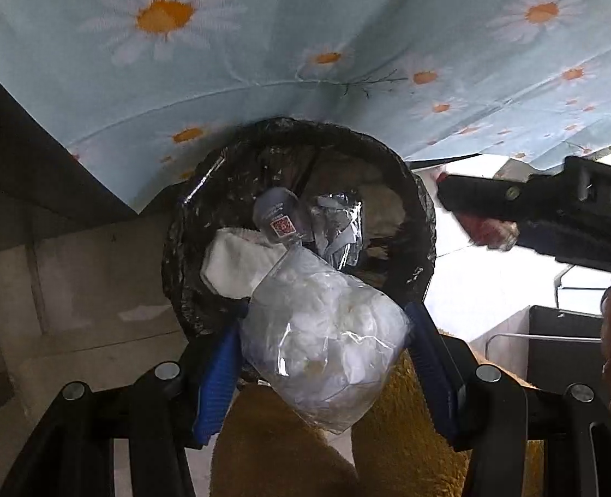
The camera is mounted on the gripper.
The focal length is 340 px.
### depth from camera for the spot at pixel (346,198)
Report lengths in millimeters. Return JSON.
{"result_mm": 350}

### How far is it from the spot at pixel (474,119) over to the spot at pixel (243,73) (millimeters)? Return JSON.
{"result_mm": 253}

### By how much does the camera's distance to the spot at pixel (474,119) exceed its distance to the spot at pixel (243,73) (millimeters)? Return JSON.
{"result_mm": 133}

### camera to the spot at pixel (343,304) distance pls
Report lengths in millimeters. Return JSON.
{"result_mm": 98}

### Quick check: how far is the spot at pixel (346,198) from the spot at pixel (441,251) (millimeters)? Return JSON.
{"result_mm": 740}

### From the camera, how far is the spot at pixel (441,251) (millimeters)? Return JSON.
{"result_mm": 983}

